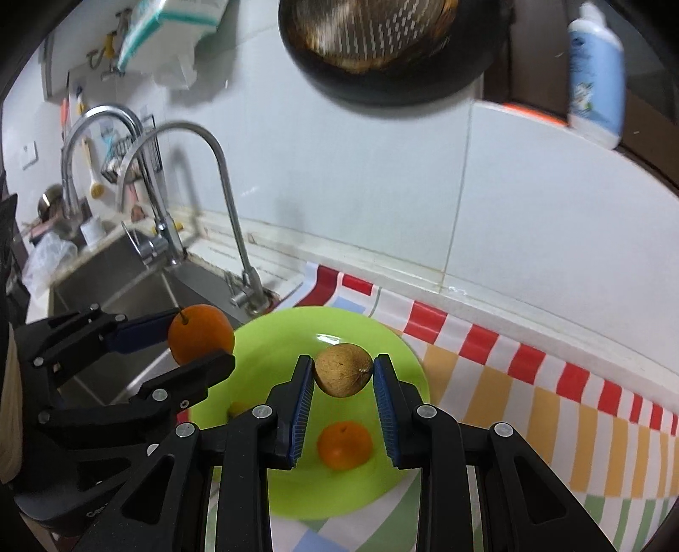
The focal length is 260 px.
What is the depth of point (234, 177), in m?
0.375
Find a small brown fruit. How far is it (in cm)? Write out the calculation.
Pixel: (343, 367)
Edges: (343, 343), (343, 397)
Size in the image = 397 − 343 = 54 px
Physical size ≈ 2.5 cm
Depth = focal length × physical size ÷ size in the image = 260 × 2.5 ÷ 54 = 12.0 cm
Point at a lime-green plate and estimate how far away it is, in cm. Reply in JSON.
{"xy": [270, 344], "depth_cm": 27.0}
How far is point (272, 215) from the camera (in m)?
0.377
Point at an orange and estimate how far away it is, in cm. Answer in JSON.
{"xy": [345, 443], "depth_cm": 16.4}
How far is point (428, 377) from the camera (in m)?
0.246
